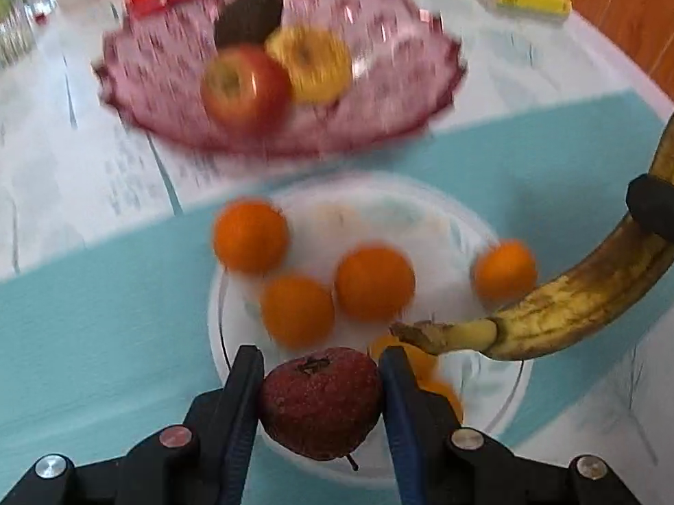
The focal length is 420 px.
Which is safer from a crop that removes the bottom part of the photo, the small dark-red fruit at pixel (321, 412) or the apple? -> The apple.
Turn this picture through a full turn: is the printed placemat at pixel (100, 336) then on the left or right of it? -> Left.
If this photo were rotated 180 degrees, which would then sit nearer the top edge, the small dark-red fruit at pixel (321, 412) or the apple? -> The small dark-red fruit.
